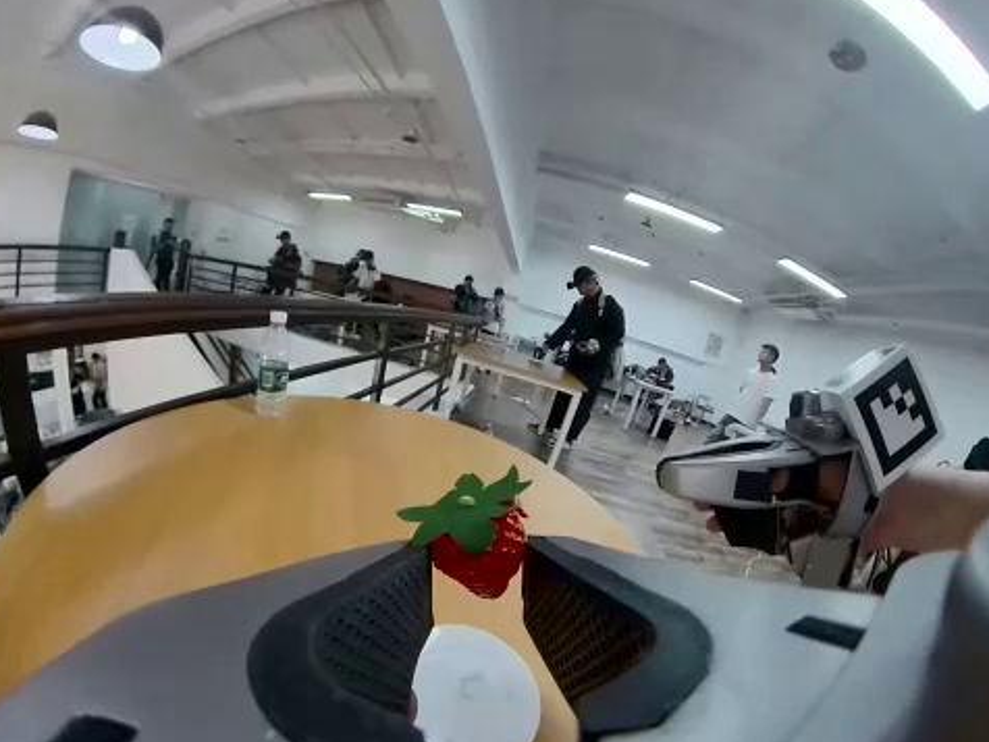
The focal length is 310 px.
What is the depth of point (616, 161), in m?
3.36
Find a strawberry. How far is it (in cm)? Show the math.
Position in the image: (476, 537)
Edge pixels: (455, 485), (508, 582)
Apparent span = sqrt((508 - 455)^2 + (582 - 485)^2) = 111 px
True span ≈ 3.0 cm
Depth = focal length * true span / apparent span = 310 * 3.0 / 111 = 8.4 cm
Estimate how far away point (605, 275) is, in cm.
562.1
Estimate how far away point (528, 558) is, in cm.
7.3
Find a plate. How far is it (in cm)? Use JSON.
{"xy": [453, 672], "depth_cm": 23.6}
